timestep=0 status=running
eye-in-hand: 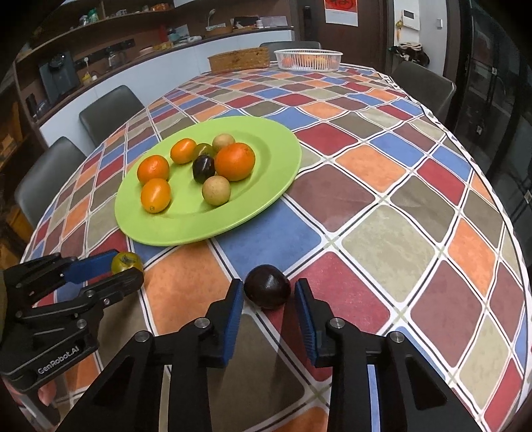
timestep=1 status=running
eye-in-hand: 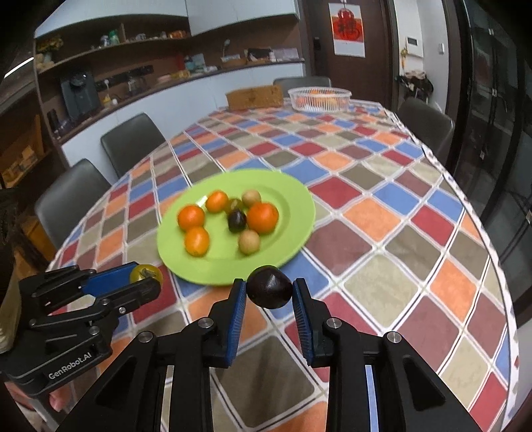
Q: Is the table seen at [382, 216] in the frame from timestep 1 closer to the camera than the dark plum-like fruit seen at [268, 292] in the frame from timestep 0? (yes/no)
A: No.
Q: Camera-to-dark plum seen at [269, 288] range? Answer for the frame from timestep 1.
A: 11.5cm.
